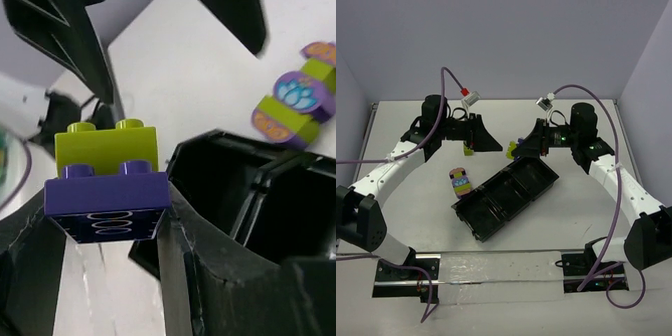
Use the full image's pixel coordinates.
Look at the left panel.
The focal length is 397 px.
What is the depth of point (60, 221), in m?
0.114
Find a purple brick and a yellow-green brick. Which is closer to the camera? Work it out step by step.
Purple brick: pixel (108, 195), depth ≈ 10.1 cm
Yellow-green brick: pixel (107, 148), depth ≈ 12.1 cm
Compare the depths: 10.1 < 12.1
Answer: purple brick
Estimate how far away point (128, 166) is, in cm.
10.8
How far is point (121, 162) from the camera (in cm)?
12.0
